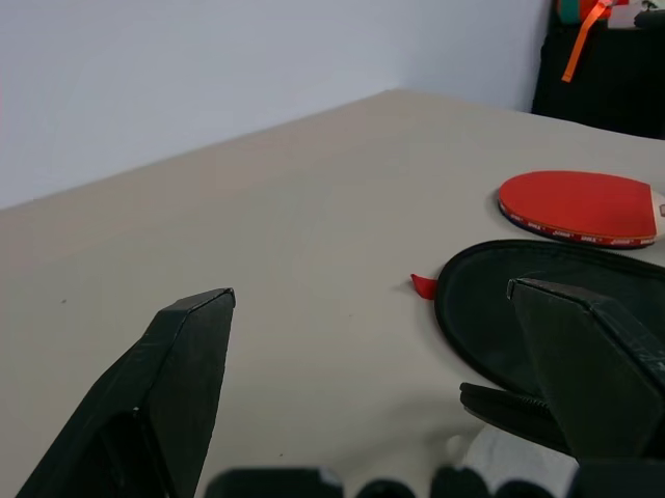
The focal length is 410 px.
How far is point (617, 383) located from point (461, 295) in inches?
9.91

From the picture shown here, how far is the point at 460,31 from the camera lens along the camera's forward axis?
0.910 metres

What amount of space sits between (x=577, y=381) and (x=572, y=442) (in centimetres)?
1.4

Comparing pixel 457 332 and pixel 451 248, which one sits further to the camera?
pixel 451 248

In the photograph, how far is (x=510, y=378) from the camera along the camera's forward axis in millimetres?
248

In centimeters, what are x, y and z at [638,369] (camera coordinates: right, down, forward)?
(4.7, 1.9, 6.3)

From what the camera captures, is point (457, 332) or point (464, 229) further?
point (464, 229)

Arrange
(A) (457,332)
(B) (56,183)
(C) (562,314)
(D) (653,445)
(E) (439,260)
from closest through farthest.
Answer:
(D) (653,445) → (C) (562,314) → (A) (457,332) → (E) (439,260) → (B) (56,183)

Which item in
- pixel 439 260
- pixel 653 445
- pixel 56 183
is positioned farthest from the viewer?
pixel 56 183

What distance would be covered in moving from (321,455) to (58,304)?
10.25 inches

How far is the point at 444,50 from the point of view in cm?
90.8

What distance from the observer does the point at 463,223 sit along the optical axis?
15.97 inches

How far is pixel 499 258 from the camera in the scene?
348 millimetres

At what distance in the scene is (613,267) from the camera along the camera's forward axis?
1.091 ft

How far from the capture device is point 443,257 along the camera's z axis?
0.361 m

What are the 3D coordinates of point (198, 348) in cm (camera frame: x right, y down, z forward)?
(-2.6, 1.9, 8.0)

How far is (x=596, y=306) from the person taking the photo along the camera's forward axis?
7.4 centimetres

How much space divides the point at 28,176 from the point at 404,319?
534 millimetres

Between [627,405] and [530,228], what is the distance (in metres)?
0.355

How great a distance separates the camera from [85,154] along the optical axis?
1.858ft

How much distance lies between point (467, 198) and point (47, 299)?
0.415m

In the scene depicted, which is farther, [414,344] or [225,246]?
[225,246]

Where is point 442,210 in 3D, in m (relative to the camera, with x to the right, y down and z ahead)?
(0.114, -0.042, 0.427)
